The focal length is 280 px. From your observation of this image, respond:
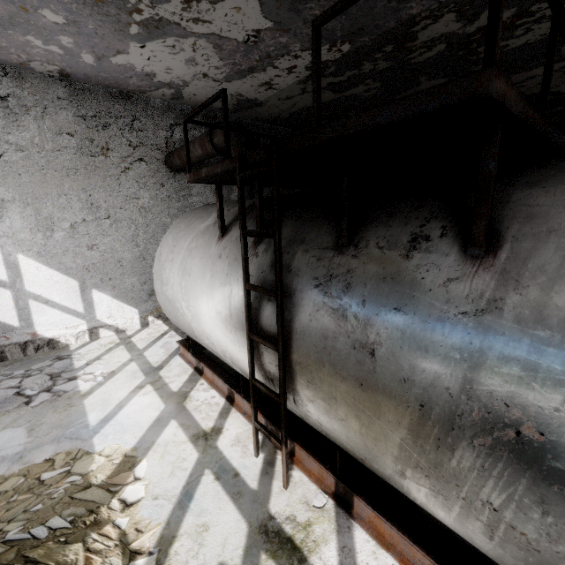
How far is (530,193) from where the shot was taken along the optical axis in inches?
75.9

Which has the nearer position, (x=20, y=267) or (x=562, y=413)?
(x=562, y=413)

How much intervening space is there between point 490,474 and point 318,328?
150cm

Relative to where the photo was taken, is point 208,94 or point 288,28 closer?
point 288,28

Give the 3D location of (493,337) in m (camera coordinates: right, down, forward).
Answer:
(1.23, 0.32, 1.66)

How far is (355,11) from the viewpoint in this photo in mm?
5102

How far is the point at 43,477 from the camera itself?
12.5ft

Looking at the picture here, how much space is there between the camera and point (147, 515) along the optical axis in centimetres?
329

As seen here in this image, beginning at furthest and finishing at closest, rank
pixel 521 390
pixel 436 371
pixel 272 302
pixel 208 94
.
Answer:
pixel 208 94 → pixel 272 302 → pixel 436 371 → pixel 521 390

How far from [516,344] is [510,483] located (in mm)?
789

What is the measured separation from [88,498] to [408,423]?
3.78 meters

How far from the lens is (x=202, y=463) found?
397 centimetres

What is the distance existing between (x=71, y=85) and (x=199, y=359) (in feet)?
25.1

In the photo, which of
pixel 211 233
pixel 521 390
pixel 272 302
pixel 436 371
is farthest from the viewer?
pixel 211 233

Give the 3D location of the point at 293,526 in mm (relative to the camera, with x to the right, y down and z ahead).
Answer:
(122, 2697, 3121)

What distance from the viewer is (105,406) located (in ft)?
17.3

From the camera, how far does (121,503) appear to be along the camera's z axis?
134 inches

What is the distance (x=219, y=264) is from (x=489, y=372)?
345 cm

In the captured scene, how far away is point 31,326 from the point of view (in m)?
7.38

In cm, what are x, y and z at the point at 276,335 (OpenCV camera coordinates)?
(-6, 58, 312)

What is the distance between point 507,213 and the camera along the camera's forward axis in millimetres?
1922

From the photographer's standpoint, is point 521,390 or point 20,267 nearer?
point 521,390

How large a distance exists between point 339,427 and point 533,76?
35.4ft
